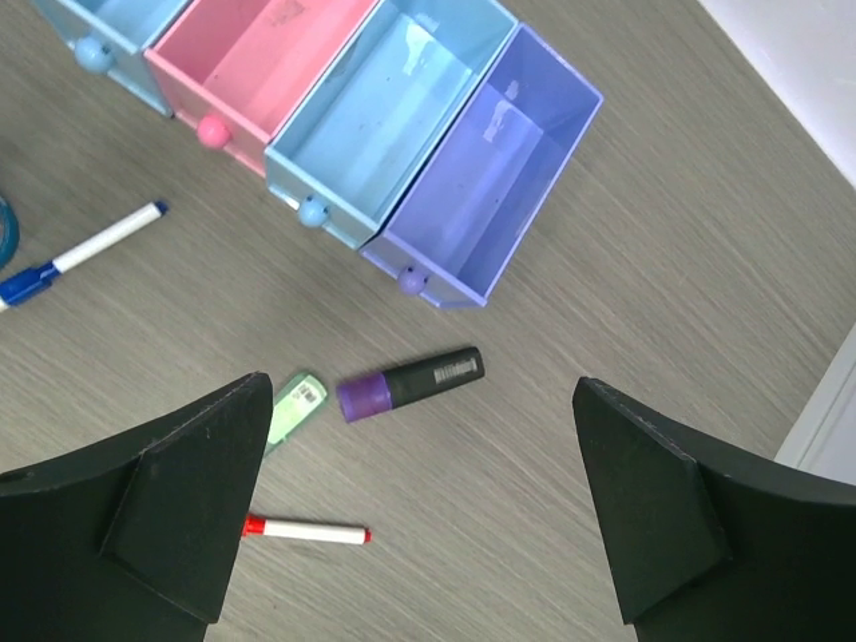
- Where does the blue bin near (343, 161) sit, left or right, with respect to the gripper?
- left
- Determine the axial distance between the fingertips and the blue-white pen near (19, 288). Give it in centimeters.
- 12 cm
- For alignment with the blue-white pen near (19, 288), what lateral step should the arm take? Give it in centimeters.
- left by 24 cm
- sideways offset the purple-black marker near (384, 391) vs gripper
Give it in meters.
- left by 0.03 m
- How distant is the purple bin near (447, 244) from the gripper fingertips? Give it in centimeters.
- 25 cm
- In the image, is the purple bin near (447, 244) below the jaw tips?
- no
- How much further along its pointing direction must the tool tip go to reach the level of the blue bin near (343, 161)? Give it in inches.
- 9 in
